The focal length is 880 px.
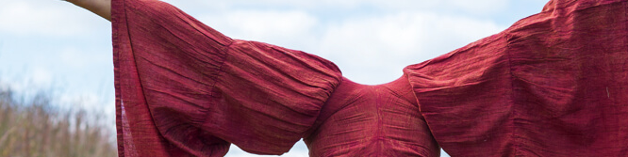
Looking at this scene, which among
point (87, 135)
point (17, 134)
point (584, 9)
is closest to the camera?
point (584, 9)

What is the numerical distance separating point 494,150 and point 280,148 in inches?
29.5

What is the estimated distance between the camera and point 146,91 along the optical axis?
9.62 ft

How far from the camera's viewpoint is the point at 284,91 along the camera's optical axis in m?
2.96

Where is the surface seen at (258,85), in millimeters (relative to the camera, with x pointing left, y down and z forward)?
(184, 22, 2944)

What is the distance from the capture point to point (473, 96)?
2979 mm

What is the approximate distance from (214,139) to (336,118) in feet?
1.52

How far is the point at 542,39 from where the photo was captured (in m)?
2.87

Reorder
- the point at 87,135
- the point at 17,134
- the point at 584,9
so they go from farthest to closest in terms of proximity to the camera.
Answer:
the point at 87,135, the point at 17,134, the point at 584,9

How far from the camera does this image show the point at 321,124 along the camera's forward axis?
10.1ft

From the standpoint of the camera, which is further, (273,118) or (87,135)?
(87,135)

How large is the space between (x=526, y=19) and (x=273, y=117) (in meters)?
0.92

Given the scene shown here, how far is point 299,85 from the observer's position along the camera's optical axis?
2986 millimetres

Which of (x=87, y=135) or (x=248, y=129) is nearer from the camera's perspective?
(x=248, y=129)

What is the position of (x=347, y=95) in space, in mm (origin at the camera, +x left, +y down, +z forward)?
(-118, 59, 3075)

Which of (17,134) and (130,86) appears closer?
(130,86)

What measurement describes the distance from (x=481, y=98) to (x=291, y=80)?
2.13ft

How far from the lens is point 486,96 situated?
9.78 ft

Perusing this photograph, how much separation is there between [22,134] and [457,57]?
4.85 metres

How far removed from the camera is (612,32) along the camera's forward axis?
2.84m

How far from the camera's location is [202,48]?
2907 millimetres

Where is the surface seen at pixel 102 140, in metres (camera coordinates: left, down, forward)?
(2.20, 0.65, 9.20)

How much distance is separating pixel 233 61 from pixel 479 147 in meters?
0.90
